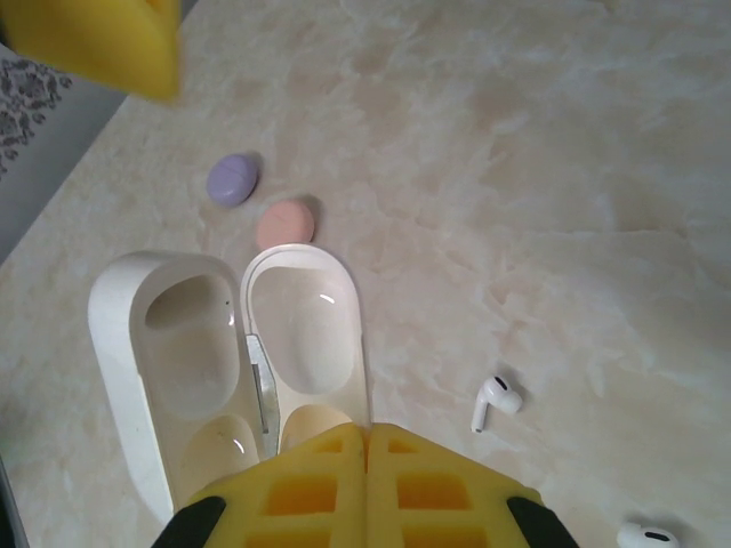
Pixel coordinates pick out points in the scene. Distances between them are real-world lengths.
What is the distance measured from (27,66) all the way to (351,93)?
45.9cm

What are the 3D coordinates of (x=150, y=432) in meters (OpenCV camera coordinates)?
(-0.035, 0.025, 0.073)

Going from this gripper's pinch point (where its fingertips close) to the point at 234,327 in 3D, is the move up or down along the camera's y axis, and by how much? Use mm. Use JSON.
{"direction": "up", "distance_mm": 26}

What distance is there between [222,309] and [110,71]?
0.061 meters

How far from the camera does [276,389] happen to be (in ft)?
0.290

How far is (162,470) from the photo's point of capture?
0.245 feet

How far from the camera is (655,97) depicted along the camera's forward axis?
0.869ft

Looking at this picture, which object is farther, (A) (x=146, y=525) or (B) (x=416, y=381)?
(A) (x=146, y=525)

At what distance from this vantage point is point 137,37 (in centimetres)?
8.8

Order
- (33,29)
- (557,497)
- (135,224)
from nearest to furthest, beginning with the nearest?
(33,29), (557,497), (135,224)

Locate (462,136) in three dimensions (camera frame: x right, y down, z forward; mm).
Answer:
(68, -101, 318)

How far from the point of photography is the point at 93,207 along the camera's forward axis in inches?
20.52

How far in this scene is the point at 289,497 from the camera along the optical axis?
71 millimetres

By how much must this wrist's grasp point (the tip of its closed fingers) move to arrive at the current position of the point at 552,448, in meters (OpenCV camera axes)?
(0.093, 0.050, 0.131)

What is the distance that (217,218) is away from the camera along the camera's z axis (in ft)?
1.342

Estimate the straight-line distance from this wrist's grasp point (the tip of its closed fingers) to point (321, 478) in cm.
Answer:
2.4

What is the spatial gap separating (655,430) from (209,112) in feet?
1.568

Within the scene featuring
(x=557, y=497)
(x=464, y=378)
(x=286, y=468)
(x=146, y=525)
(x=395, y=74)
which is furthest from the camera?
(x=395, y=74)

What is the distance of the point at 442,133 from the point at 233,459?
290 millimetres

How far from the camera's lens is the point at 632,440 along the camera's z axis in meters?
0.211

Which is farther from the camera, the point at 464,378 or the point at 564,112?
the point at 564,112

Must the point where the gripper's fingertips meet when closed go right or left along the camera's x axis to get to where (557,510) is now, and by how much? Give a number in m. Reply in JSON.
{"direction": "right", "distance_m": 0.092}

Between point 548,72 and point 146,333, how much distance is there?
0.320 m

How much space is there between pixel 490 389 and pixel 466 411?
0.076 feet

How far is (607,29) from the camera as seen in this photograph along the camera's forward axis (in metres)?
0.296

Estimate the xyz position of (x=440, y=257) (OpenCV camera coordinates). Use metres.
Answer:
(0.048, -0.014, 0.292)

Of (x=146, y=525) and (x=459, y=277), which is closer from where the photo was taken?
(x=459, y=277)
